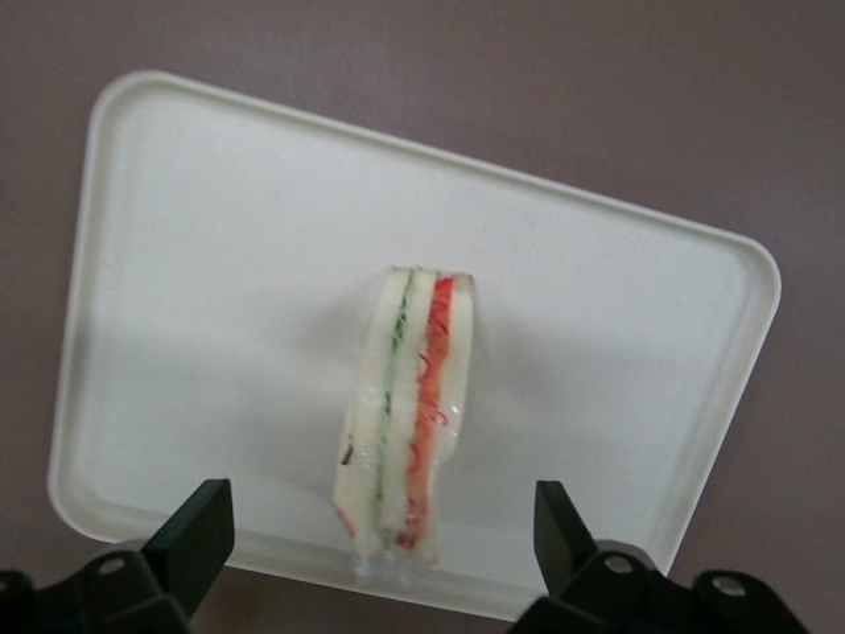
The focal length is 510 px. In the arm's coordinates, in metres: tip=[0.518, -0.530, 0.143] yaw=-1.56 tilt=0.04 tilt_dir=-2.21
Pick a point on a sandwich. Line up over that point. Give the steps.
Sandwich: at (405, 418)
Going straight down, the gripper lands at: (393, 403)
Offset right in the picture ≈ 0.006 m
Offset up in the picture ≈ -0.007 m
Picture right, in the arm's axes = (cos(yaw), sin(yaw)) = (cos(-1.56), sin(-1.56)) = (0.011, -1.000)
Picture up, in the arm's axes = (-sin(yaw), cos(yaw)) = (1.000, 0.011)
Move = offset right × picture right + offset up × picture up = 0.006 × (0.011, -1.000) + (-0.007) × (1.000, 0.011) = (-0.007, -0.006) m
Goal = tip + move = (0.518, -0.530) + (-0.007, -0.006) = (0.511, -0.536) m
Distance to move = √((-0.007)² + (-0.006)²) = 0.009 m
Already lined up (within 0.02 m)? 0.009 < 0.02, so yes
